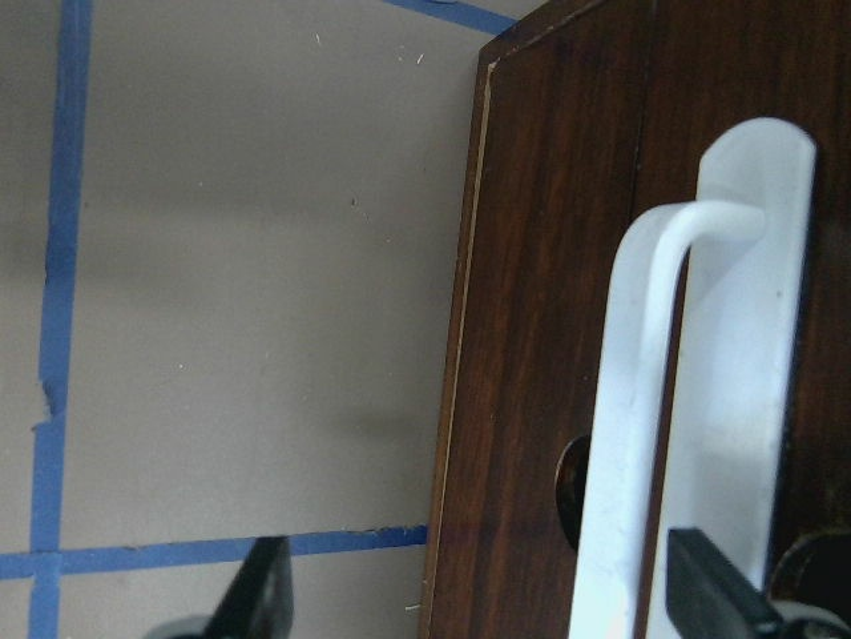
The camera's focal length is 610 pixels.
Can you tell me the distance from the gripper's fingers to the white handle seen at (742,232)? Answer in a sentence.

The white handle seen at (742,232) is located 100 mm from the end effector's fingertips.

